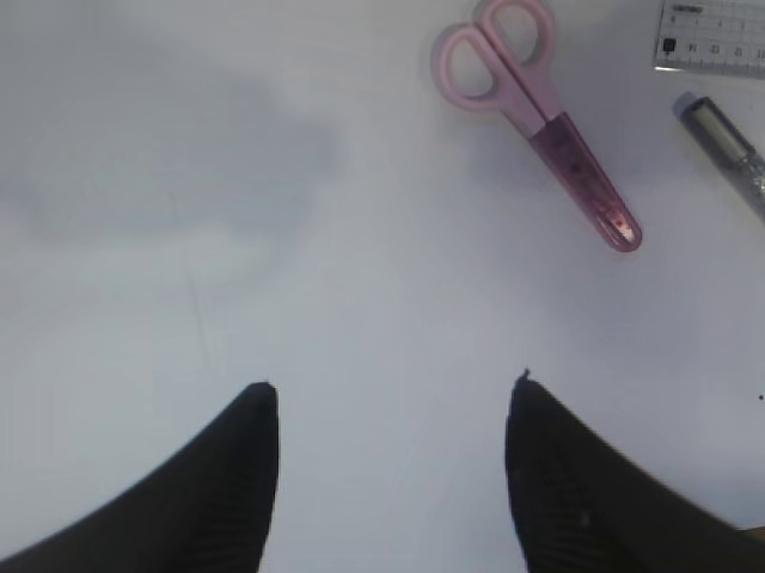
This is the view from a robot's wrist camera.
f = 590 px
Query: Up-down offset from the TCP line to the silver glue pen, per the wrist camera (cm)?
Result: Up 2.9 cm
Query: What's the distance from my viewpoint to the pink scissors (cm)?
Result: ~24.6 cm
Query: What side-to-side motion aligns the claw with the pink scissors (cm)?
Result: Right 6.2 cm
Query: Is the gripper going to be short of the silver glue pen even after moving 10 cm in the direction it points? Reply YES or NO.
Result: YES
